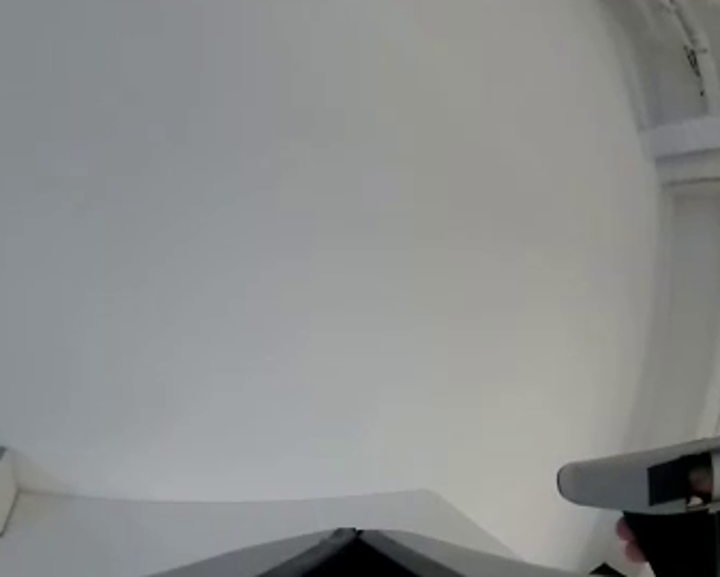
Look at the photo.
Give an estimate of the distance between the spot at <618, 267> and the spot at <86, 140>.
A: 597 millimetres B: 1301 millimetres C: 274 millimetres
B
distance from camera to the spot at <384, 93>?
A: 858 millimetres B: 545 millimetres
B
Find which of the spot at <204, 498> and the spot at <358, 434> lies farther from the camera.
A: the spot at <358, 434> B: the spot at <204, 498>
A
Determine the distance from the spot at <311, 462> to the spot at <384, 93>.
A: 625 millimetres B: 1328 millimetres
A
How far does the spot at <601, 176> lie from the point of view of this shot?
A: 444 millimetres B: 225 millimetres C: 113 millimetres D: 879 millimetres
D
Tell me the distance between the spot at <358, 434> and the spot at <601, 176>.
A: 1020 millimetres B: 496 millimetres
A
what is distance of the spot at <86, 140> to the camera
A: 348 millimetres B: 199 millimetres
A
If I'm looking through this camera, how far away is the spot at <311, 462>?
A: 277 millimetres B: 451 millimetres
B
